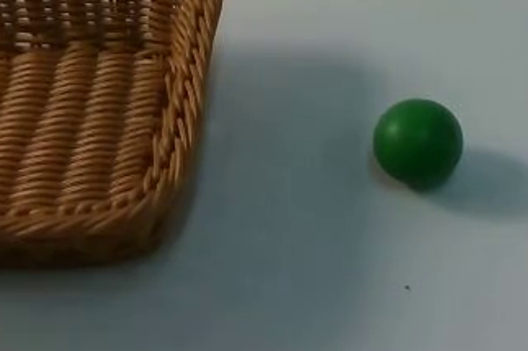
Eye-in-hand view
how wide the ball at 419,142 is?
4.4 cm
